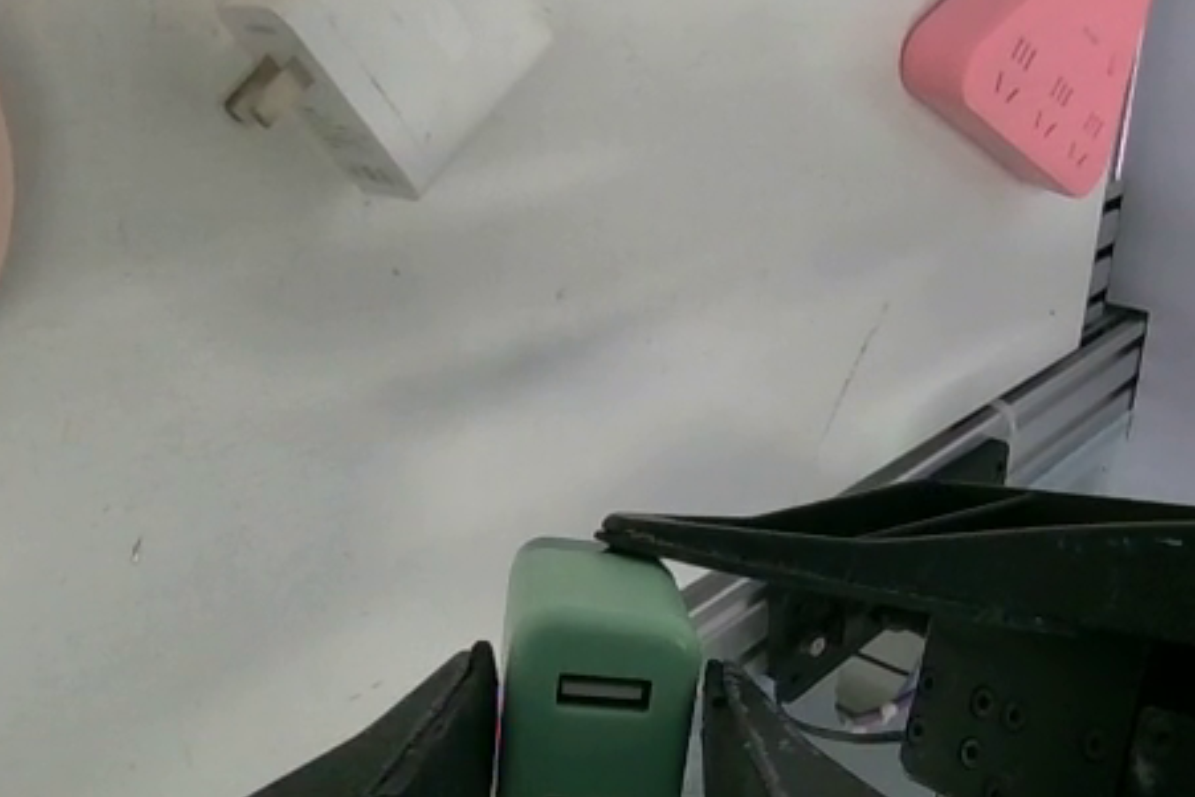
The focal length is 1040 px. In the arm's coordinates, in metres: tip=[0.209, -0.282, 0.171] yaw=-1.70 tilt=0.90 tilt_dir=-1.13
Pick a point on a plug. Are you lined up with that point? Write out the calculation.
Plug: at (592, 755)
Spot straight below the gripper: (599, 677)
Gap right in the image ≈ -0.008 m
Gap up in the image ≈ -0.005 m
Image right, in the arm's axes = (cos(yaw), sin(yaw)) = (cos(-1.70), sin(-1.70)) = (-0.129, -0.992)
Image up, in the arm's axes = (-sin(yaw), cos(yaw)) = (0.992, -0.129)
Move = gap right × image right + gap up × image up = -0.008 × (-0.129, -0.992) + (-0.005) × (0.992, -0.129) = (-0.004, 0.009) m
New position = tip + move = (0.209, -0.282) + (-0.004, 0.009) = (0.205, -0.273) m
Length of the move = √((-0.004)² + 0.009²) = 0.010 m
Lined up (within 0.02 m)? 0.010 < 0.02, so yes
